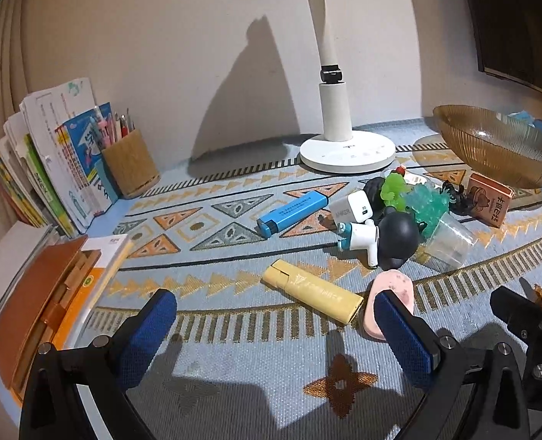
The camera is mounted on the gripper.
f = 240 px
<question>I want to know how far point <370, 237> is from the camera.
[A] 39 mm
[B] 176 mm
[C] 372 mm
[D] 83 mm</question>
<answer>[B]</answer>
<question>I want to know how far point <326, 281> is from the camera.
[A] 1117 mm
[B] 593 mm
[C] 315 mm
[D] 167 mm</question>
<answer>[D]</answer>
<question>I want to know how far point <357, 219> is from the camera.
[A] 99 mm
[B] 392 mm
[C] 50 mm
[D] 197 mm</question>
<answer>[D]</answer>
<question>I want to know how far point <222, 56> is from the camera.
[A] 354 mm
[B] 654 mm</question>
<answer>[A]</answer>
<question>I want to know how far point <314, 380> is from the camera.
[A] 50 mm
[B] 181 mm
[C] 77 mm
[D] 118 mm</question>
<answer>[D]</answer>
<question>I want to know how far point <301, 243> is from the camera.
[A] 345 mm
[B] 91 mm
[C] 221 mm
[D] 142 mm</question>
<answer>[C]</answer>
